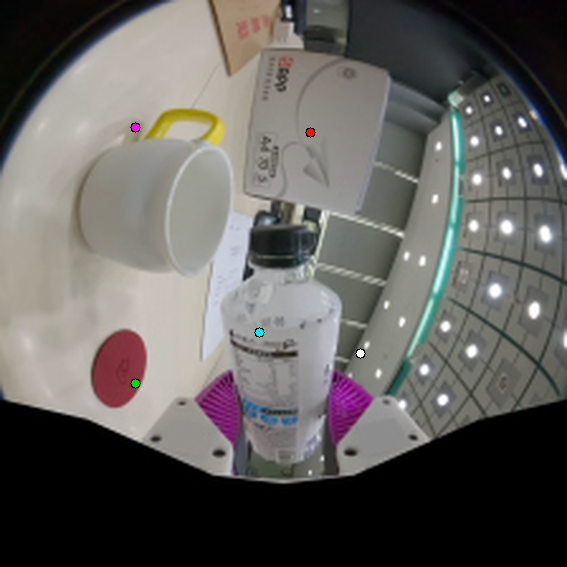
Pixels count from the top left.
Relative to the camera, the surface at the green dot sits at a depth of 18.7 cm.
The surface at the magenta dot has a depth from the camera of 10.8 cm.
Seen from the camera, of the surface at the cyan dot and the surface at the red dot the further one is the surface at the red dot.
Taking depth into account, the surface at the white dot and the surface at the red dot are 603.7 cm apart.
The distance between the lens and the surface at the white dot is 556.5 cm.
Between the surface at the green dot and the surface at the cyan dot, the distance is 21.7 cm.
